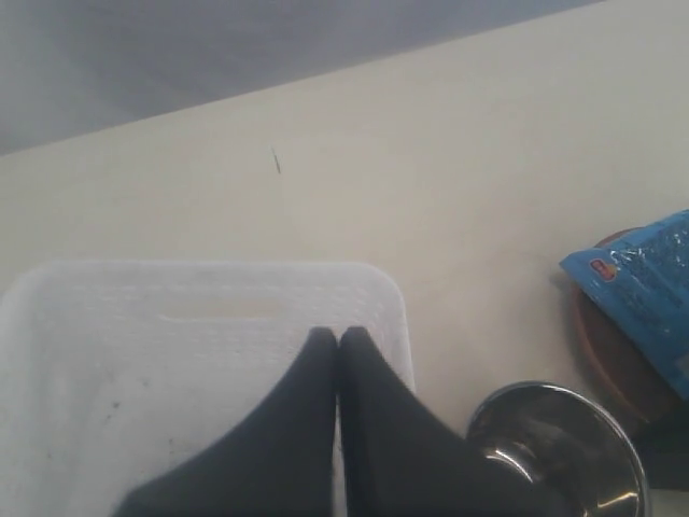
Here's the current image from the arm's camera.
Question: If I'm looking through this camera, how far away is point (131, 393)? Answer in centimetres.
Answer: 26.2 centimetres from the camera.

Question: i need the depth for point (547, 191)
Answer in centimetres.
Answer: The depth is 37.0 centimetres.

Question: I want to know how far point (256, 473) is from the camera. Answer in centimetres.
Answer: About 6.0 centimetres from the camera.

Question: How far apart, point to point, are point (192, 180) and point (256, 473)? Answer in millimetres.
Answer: I'd say 305 millimetres.

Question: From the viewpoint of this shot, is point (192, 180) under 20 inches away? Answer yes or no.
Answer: yes

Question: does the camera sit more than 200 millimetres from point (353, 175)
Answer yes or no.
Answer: yes

